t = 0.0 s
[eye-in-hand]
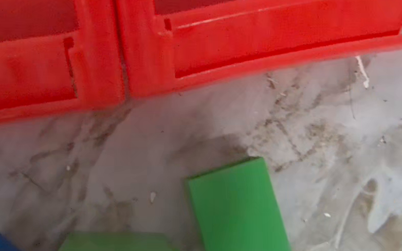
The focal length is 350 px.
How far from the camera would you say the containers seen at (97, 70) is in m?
0.102
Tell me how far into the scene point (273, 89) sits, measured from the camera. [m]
0.160
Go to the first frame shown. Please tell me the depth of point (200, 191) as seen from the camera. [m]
0.135
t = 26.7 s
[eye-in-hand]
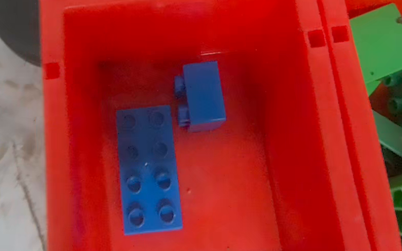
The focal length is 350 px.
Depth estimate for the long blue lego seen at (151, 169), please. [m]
0.191
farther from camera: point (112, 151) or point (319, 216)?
point (112, 151)
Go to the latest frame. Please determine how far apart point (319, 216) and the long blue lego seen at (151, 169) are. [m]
0.085
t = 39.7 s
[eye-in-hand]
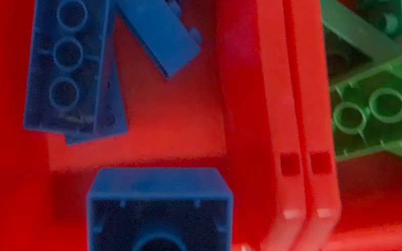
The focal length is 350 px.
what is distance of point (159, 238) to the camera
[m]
0.082
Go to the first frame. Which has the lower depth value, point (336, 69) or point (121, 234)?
point (121, 234)
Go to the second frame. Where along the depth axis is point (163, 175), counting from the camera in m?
0.190
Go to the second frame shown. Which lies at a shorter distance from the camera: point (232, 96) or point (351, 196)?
point (351, 196)
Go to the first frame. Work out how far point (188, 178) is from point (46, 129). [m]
0.061
